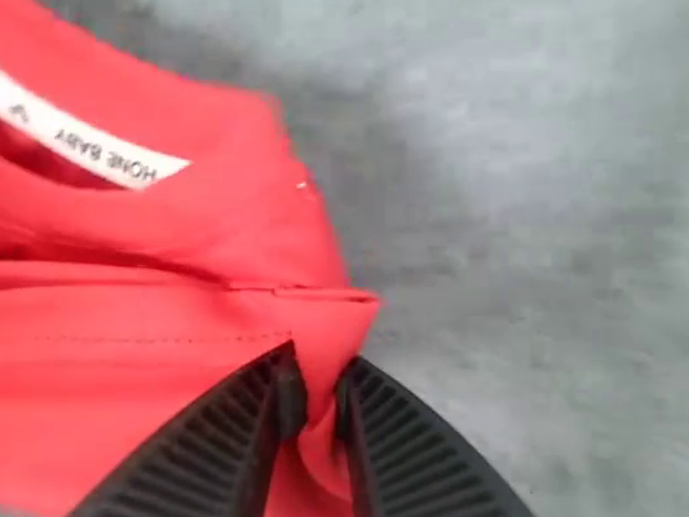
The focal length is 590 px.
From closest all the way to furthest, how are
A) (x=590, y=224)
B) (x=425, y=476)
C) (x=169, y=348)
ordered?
(x=425, y=476)
(x=169, y=348)
(x=590, y=224)

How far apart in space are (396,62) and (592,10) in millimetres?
61

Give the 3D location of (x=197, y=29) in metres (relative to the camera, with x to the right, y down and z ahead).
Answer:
(-0.044, -0.068, 0.175)

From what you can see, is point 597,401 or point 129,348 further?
point 597,401

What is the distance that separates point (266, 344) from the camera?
150 millimetres

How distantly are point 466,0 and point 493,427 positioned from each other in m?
0.14

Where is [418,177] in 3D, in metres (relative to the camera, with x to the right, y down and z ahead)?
(0.023, -0.026, 0.185)

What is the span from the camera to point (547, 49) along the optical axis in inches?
7.09

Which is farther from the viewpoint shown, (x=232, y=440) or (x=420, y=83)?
(x=420, y=83)

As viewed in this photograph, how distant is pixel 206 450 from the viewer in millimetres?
95

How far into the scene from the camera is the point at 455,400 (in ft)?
0.66

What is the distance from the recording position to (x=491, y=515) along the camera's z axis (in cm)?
8.3

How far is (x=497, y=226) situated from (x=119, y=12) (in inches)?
5.25

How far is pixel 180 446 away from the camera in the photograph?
0.313 ft

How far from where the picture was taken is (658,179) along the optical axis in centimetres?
19.1

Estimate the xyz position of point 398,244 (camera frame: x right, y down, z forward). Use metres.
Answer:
(0.018, -0.004, 0.190)

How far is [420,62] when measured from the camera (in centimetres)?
17.8

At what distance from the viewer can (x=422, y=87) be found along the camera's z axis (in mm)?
180

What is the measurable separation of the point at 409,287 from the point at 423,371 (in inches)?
1.19

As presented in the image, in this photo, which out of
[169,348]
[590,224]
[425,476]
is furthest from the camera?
[590,224]

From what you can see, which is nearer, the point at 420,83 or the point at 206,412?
the point at 206,412

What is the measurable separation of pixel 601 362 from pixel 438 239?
2.85 inches

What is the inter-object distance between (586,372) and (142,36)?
18.0 cm
